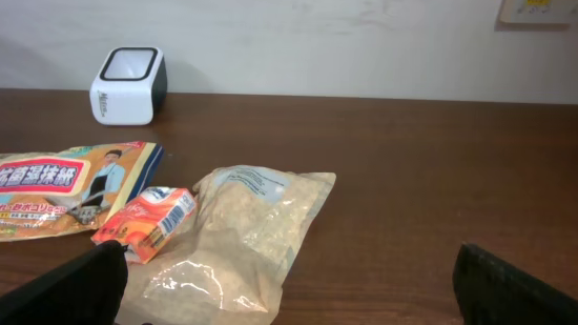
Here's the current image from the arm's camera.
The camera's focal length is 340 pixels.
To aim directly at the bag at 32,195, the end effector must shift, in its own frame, down.
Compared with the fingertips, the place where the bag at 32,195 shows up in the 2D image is higher.
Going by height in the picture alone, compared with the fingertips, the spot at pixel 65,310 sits lower.
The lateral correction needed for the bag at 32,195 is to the left.
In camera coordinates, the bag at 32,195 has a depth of 0.326 m.
